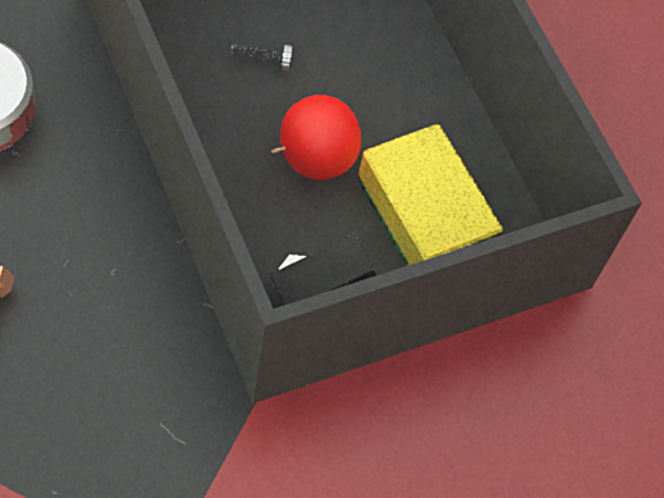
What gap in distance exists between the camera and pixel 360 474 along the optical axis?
0.932 m

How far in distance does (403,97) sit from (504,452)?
287 mm

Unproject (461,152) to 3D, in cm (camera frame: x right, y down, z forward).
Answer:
(9.6, -7.1, 105.8)

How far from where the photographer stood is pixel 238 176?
1028mm

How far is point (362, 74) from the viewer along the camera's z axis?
1.083 meters

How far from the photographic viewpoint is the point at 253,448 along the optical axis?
3.059 feet

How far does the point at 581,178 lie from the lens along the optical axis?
0.964 m

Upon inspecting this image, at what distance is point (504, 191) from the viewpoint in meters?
1.046

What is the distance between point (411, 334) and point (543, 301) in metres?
0.108

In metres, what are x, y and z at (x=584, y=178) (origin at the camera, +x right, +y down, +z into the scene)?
(0.170, -0.047, 0.960)

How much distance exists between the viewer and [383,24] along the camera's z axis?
1.108 m

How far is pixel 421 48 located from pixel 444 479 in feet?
1.143

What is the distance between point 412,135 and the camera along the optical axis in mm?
1016

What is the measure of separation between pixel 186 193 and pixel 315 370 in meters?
0.146

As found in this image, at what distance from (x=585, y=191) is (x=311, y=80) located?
0.771ft

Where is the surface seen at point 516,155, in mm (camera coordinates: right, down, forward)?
(136, -69, 1051)

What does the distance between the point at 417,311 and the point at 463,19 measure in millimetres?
261

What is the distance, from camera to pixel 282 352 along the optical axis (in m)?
0.890
